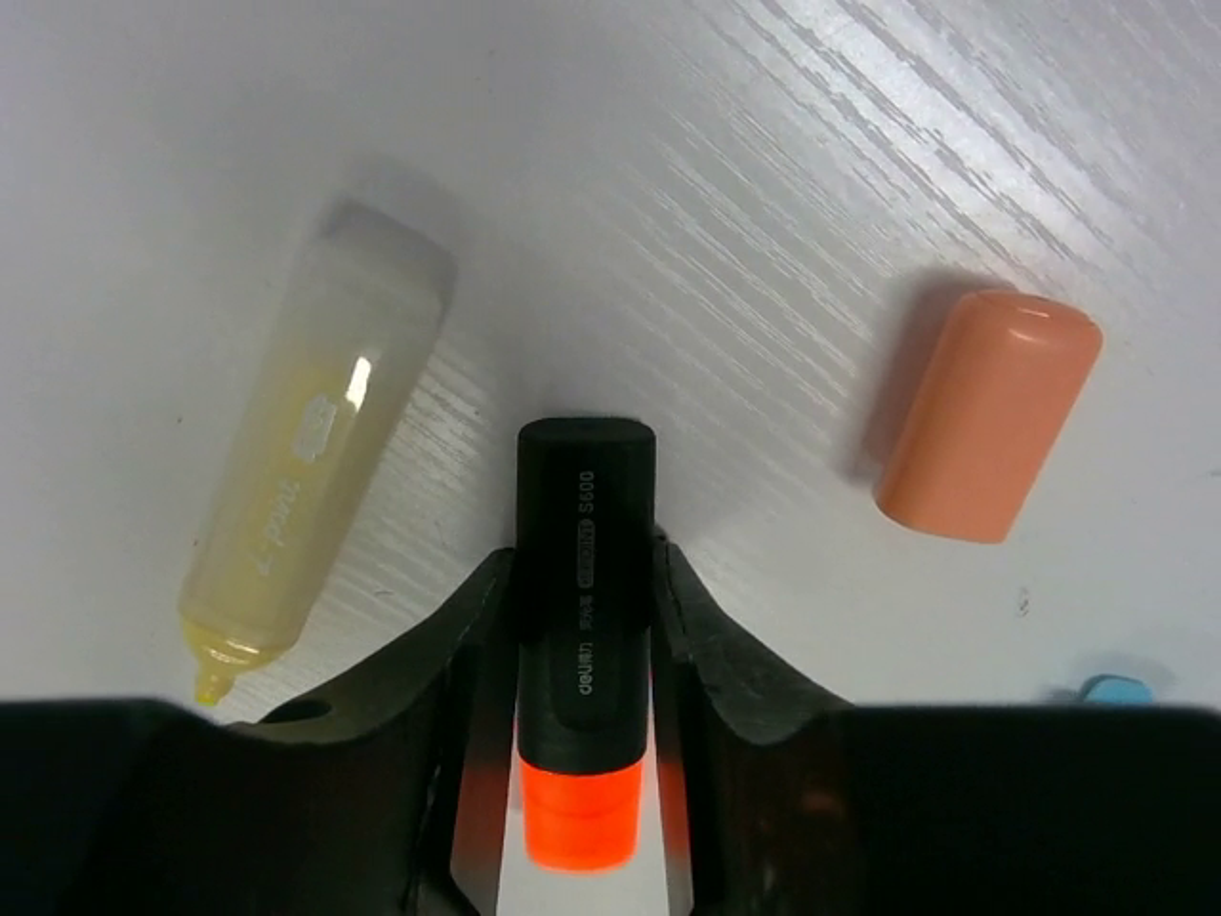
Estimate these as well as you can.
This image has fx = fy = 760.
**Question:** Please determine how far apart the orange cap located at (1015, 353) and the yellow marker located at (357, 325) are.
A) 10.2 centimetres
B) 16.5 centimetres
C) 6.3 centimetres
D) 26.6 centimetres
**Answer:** A

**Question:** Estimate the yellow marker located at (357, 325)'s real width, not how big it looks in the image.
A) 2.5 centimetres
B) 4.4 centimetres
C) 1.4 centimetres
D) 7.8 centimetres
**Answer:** A

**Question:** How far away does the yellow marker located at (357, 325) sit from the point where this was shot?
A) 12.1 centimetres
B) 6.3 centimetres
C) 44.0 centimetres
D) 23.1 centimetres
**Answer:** A

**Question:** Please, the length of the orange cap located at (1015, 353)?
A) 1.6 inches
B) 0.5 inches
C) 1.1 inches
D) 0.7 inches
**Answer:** A

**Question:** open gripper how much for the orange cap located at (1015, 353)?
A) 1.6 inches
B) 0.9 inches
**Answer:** B

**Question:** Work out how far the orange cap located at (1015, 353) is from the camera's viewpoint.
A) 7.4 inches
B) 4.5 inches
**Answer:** B

